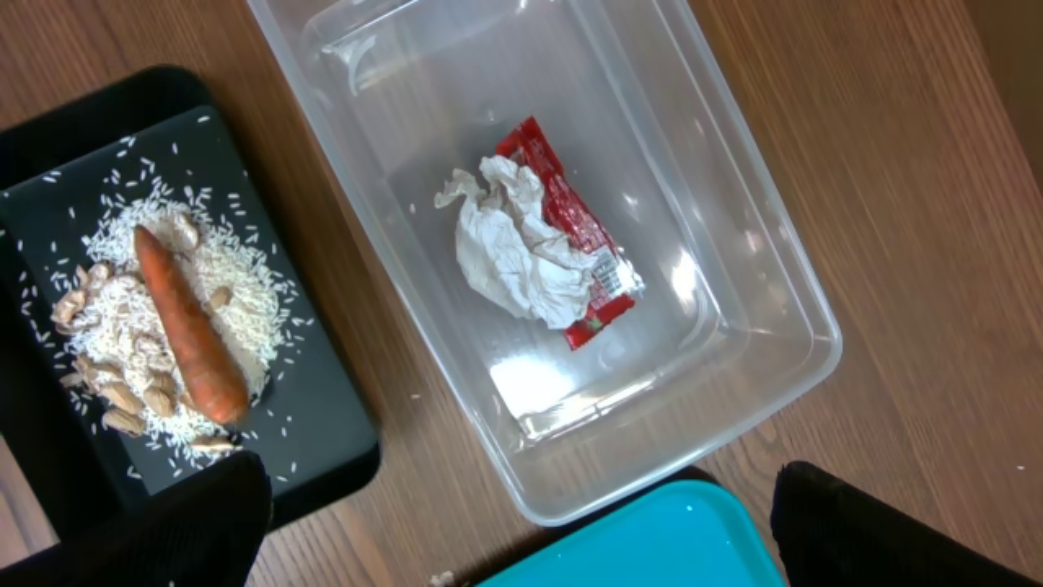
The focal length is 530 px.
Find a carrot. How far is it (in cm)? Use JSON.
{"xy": [212, 374], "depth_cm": 31.4}
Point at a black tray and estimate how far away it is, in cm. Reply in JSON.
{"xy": [154, 108], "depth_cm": 32.1}
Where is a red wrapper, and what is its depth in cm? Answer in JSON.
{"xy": [616, 286], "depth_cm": 30.8}
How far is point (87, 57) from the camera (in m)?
0.331
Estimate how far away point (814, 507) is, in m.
0.083
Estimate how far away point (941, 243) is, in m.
0.386
